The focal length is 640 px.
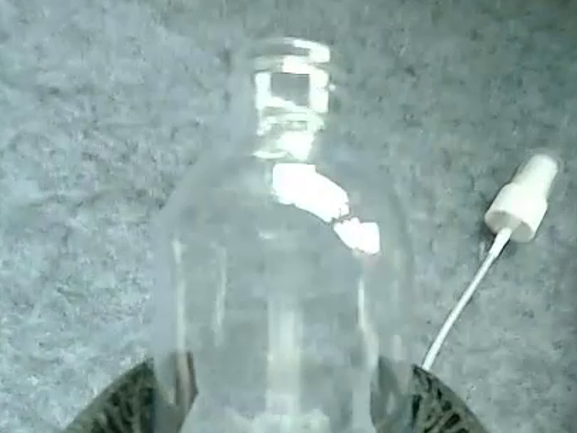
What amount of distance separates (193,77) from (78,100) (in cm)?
5.4

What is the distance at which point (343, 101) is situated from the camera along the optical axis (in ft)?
1.030

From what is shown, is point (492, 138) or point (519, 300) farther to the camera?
point (492, 138)

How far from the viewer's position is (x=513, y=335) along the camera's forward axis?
28.5 cm

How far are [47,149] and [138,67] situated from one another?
58 mm

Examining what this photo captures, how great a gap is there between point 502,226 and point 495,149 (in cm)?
4.5

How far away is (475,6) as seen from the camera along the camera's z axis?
33.9 centimetres

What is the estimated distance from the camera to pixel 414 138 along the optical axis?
1.024 ft

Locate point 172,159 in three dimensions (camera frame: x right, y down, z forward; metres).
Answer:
(-0.053, -0.026, 0.297)

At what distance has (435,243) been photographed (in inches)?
11.65

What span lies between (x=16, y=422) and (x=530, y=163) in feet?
0.821

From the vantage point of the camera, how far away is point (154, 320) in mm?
273

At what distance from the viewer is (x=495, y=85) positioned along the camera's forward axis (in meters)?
0.325

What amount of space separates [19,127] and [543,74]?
0.255 m

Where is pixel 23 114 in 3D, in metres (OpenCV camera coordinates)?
(-0.119, -0.046, 0.296)

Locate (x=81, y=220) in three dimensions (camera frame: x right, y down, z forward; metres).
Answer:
(-0.091, 0.002, 0.283)

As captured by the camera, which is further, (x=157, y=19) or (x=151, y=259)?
(x=157, y=19)

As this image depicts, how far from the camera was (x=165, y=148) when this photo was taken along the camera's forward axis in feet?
0.980

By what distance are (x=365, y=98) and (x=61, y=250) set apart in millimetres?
158

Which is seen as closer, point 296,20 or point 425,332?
point 425,332

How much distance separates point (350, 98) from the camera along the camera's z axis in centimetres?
31.5
